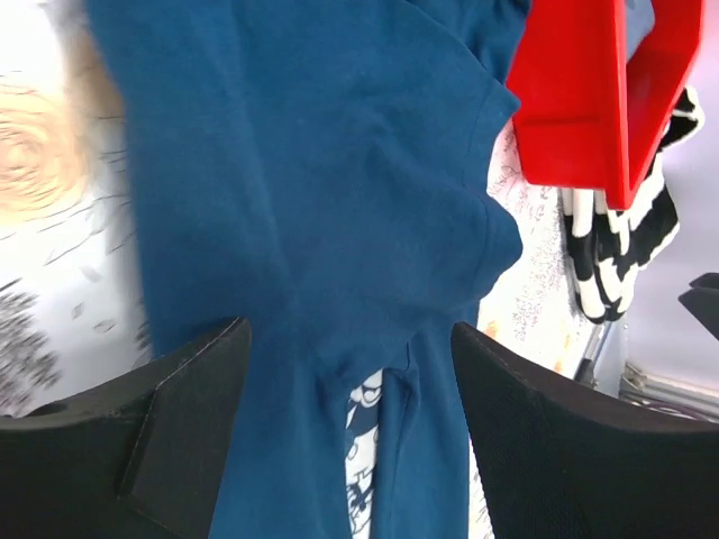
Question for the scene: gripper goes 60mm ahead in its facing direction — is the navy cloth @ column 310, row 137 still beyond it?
yes
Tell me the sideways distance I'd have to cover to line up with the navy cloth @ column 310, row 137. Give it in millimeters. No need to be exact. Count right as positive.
-16
